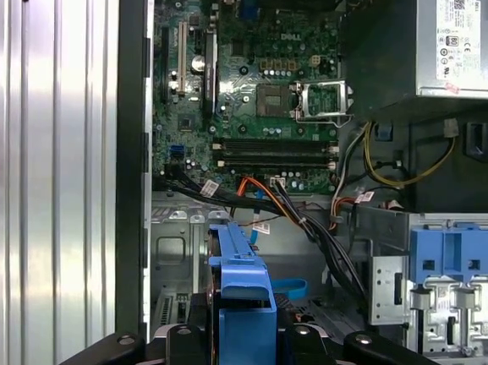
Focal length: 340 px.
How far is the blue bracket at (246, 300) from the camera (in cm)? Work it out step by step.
Actual span ≈ 1.9 cm
Opposite edges: (223, 303), (273, 298)
Span in the image = √((273 − 223)² + (303 − 298)²) = 50 px
Depth = focal length × actual span ÷ span in the image = 340 × 1.9 ÷ 50 = 12.9 cm
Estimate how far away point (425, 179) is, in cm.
41.7
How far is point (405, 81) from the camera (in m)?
0.314
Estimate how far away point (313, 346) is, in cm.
10.2
